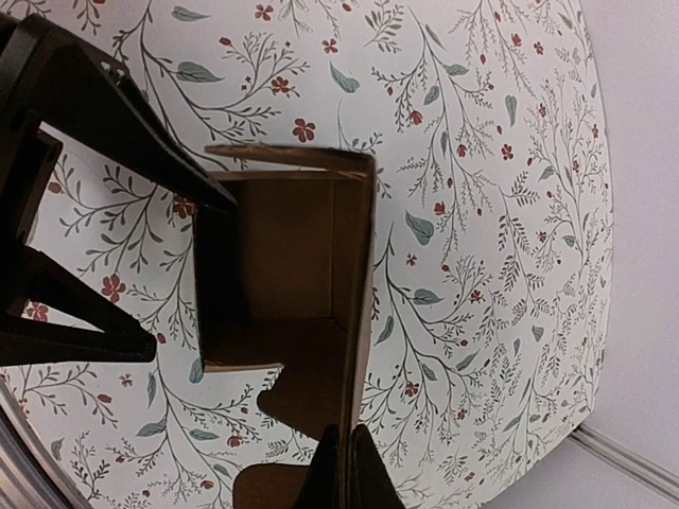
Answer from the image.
what's the real distance the point at 347,262 to the point at 116,292
A) 159 millimeters
B) 314 millimeters
C) 223 millimeters
D) 113 millimeters
A)
Tell me: the point at 458,94 or the point at 347,262, which is nearer the camera?
A) the point at 347,262
B) the point at 458,94
A)
What is the true 3D distance from the point at 67,434 to the point at 224,86?
A) 584 millimeters
B) 142 millimeters
C) 288 millimeters
D) 70 millimeters
C)
how far away is the point at 142,241 from the camera in this shot
A) 211 millimeters
B) 366 millimeters
A)
Tell me the distance from the viewpoint to the point at 116,292.
A) 208 millimeters
B) 120 millimeters
A)
